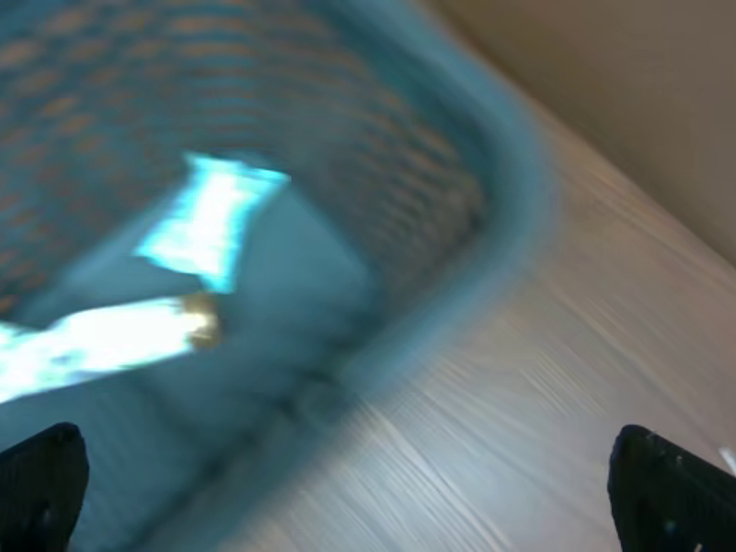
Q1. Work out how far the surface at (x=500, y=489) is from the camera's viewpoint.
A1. Close to 0.463 meters.

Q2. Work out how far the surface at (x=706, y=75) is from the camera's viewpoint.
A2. Close to 0.453 meters.

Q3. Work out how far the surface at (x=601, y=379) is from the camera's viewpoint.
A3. Close to 0.502 meters.

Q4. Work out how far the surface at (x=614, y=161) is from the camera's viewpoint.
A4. Close to 0.573 meters.

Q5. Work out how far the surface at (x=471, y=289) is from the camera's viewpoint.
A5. Close to 0.217 meters.

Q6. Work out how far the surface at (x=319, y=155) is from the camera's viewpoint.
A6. Close to 0.419 meters.

